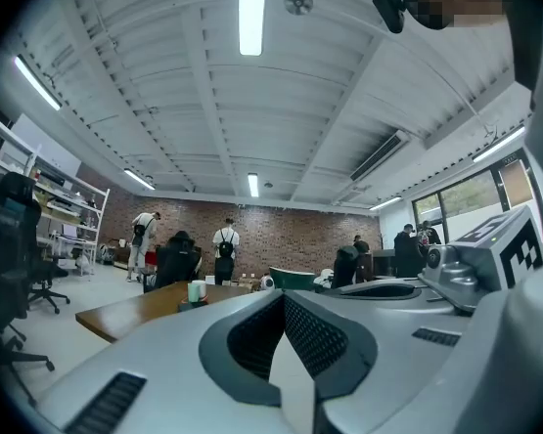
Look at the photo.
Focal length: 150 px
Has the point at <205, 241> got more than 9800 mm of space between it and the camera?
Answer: No.
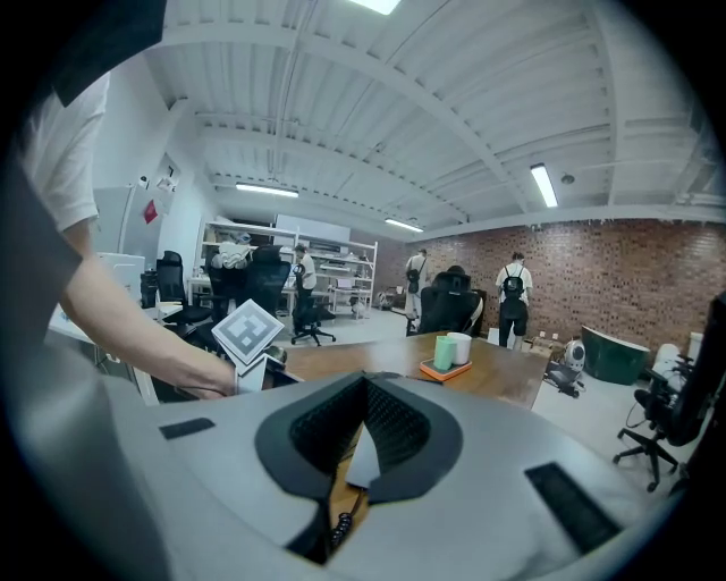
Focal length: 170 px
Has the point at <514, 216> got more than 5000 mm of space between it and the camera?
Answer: No.
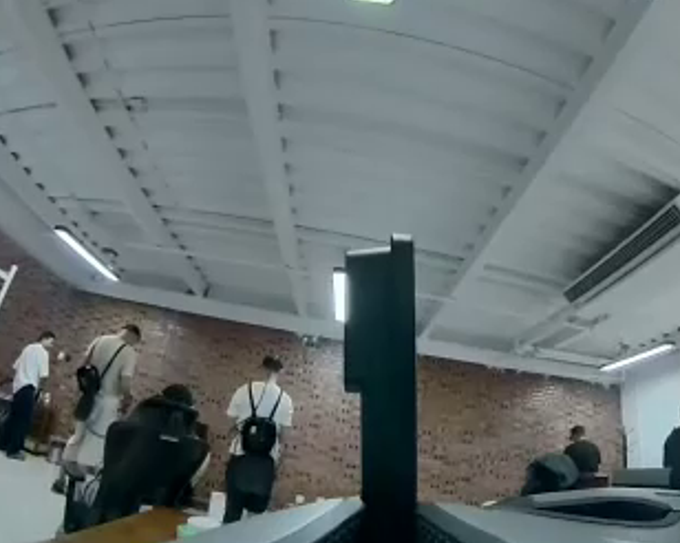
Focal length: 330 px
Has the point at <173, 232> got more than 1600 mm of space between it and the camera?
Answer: Yes.
